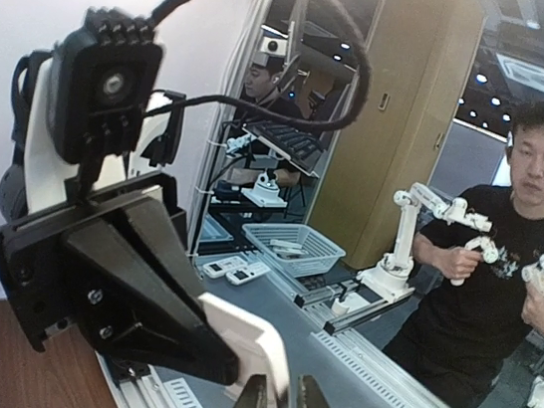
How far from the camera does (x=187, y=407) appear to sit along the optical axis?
458mm

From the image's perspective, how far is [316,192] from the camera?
3.201m

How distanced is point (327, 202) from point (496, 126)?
8.642ft

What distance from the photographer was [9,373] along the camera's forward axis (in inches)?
14.68

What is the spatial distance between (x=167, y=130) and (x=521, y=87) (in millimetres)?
4334

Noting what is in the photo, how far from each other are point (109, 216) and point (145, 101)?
0.050 m

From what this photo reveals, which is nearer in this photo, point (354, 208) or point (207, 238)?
point (207, 238)

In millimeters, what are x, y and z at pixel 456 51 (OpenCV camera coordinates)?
(1573, -1326, 2381)

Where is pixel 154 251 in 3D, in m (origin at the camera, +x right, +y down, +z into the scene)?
(-0.045, 0.018, 0.122)

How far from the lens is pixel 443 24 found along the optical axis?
2194 mm

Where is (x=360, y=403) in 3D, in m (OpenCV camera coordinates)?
(0.170, 0.387, 0.557)

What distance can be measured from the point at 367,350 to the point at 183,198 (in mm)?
562

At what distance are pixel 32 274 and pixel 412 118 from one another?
2.744 m

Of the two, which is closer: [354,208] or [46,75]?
[46,75]

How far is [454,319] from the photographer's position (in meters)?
0.809

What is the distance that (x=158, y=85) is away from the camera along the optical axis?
60.7 cm

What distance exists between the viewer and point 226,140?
72.3 centimetres

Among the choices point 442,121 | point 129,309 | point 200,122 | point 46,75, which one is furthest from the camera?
point 442,121

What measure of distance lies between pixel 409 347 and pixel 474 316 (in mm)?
232

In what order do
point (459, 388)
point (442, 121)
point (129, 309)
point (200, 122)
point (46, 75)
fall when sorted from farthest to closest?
point (442, 121) > point (459, 388) > point (200, 122) > point (129, 309) > point (46, 75)

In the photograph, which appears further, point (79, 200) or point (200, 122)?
point (200, 122)

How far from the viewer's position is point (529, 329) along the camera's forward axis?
71.1cm

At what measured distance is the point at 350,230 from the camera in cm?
290.0
